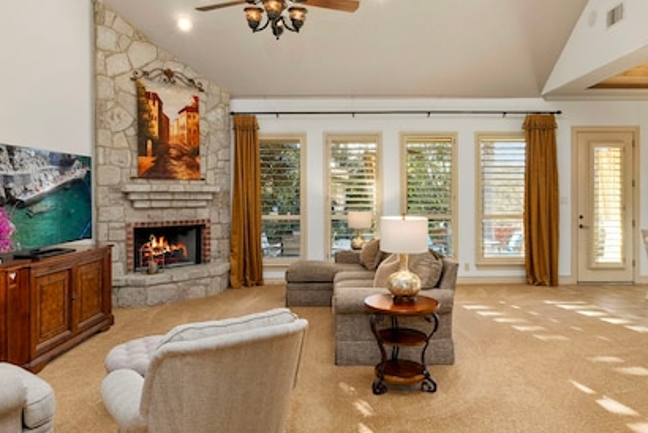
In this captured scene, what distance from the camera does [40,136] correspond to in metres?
4.52

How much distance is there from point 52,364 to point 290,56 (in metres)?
4.29

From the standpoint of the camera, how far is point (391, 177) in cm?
680

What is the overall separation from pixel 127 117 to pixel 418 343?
174 inches

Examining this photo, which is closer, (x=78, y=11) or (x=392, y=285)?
(x=392, y=285)

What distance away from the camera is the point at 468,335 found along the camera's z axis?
14.6 feet

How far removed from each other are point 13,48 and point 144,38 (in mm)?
1850

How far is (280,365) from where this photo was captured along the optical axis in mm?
1944

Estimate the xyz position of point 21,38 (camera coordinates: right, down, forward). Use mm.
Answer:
(-2759, -1631, 4185)

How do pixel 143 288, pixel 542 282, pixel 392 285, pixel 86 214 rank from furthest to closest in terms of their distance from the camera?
1. pixel 542 282
2. pixel 143 288
3. pixel 86 214
4. pixel 392 285

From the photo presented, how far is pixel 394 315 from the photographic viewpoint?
3.10 meters

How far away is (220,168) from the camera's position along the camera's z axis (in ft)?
21.6

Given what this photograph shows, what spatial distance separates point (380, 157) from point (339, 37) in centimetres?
189

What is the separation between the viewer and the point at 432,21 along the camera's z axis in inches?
211

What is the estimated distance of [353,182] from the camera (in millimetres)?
6851

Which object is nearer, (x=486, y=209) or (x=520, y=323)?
(x=520, y=323)

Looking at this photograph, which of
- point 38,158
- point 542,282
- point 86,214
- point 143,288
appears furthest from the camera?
point 542,282

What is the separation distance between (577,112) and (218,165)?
5273 mm

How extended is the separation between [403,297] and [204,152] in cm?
404

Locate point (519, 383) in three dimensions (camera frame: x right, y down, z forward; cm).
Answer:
(141, 120, 336)

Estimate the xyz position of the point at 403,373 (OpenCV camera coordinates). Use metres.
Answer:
(0.56, 1.08, 3.22)

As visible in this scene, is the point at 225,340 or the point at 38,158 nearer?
the point at 225,340

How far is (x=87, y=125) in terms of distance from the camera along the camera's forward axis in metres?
5.35
